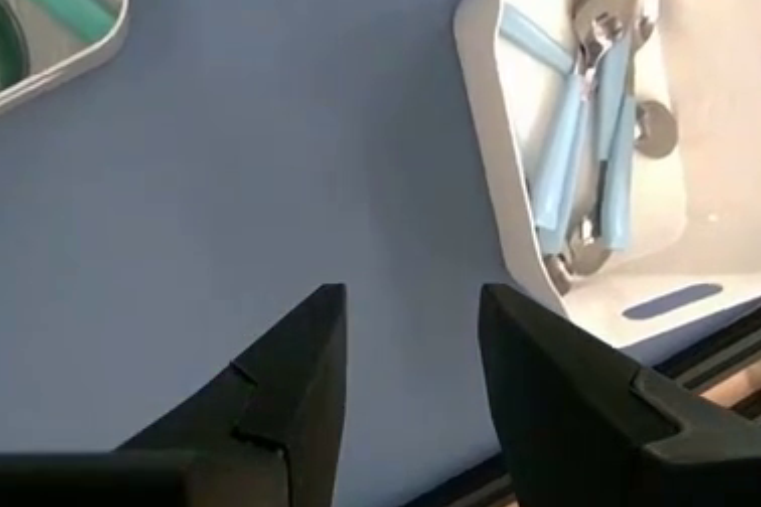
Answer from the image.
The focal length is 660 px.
- whats the distance to the white tray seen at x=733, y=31 from the gripper fingers
[cm] Number only.
= 30.8
